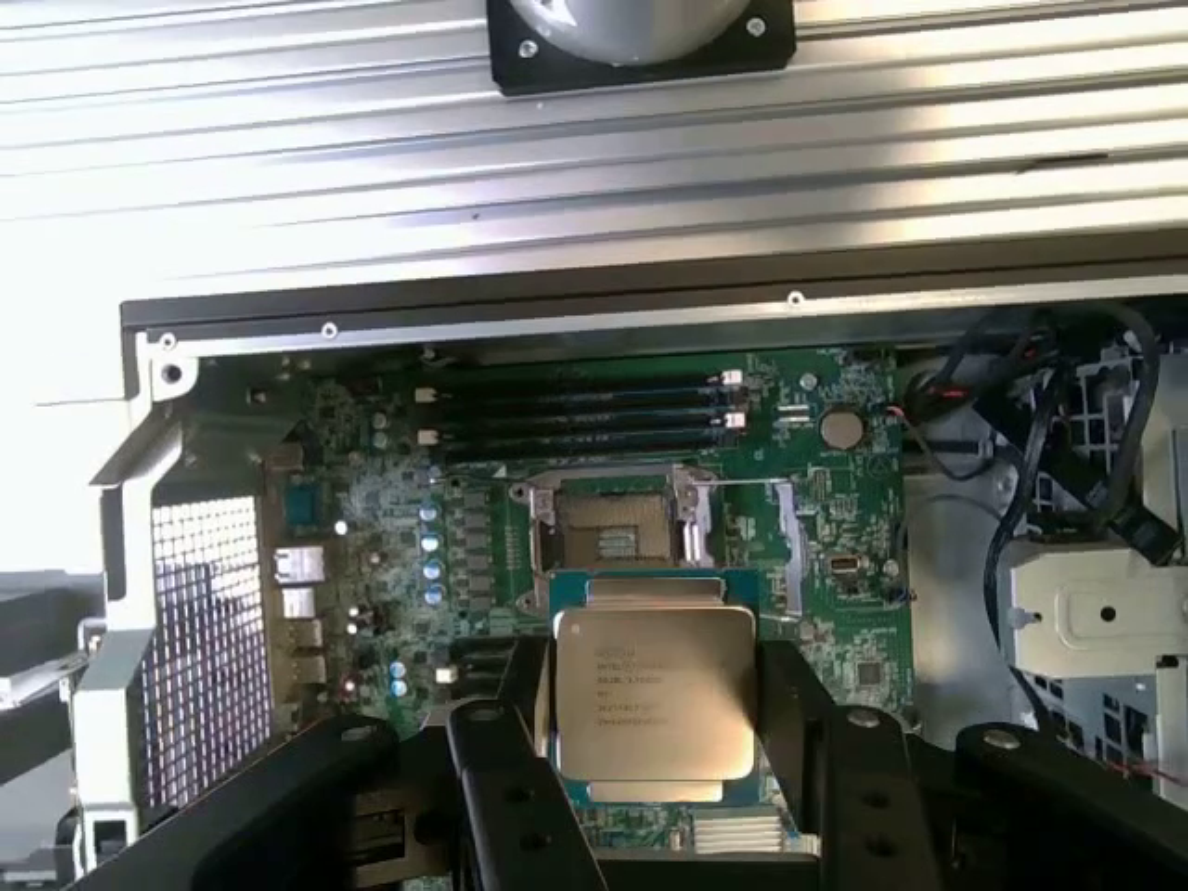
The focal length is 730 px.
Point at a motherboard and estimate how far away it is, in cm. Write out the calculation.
Position in the image: (658, 515)
Endpoints: (284, 605), (908, 599)
Apparent size = √((908 - 284)² + (605 - 599)²) = 624 px
Physical size ≈ 29.5 cm
Distance = focal length × physical size / apparent size = 730 × 29.5 / 624 = 34.5 cm
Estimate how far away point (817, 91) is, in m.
0.382
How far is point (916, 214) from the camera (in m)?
0.379
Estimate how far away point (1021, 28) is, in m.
0.374
